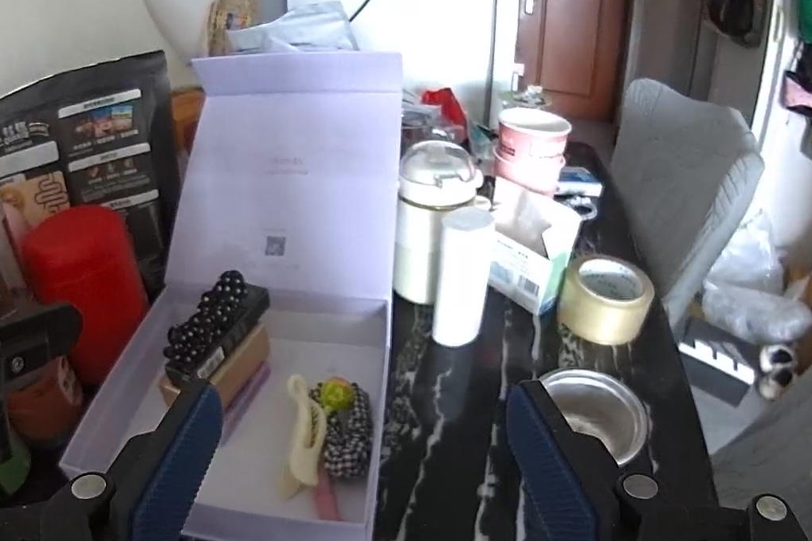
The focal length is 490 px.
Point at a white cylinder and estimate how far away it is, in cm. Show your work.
Position in the image: (465, 229)
Opposite edges: (437, 274), (487, 279)
Size in the image = √((487 − 437)² + (279 − 274)²) = 50 px
Real size ≈ 4.6 cm
Depth = focal length × real size ÷ size in the image = 490 × 4.6 ÷ 50 = 45.1 cm
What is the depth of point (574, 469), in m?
0.08
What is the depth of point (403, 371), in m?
0.45
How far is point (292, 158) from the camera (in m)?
0.49
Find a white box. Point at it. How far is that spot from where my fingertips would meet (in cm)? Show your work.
Where the fingertips would meet: pixel (368, 389), depth ≈ 12.9 cm
White box: pixel (536, 233), depth ≈ 50.2 cm
Ahead = object depth − fingertip depth = 50.2 − 12.9 = 37.3 cm
Right of the fingertips ≈ 18.3 cm
Down from the fingertips ≈ -5.9 cm
Total distance = √(ahead² + right² + down²) = √(37.3² + 18.3² + (-5.9)²) = 42.0 cm
